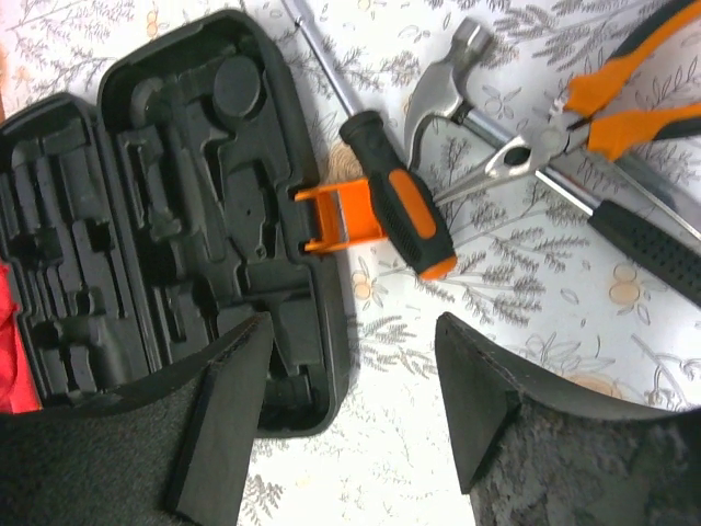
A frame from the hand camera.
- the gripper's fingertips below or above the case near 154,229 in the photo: Below
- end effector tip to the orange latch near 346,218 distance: 4.5 in
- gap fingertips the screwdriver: 3.3 in
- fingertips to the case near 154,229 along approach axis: 5.1 in
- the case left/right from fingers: Left by 5.5 in
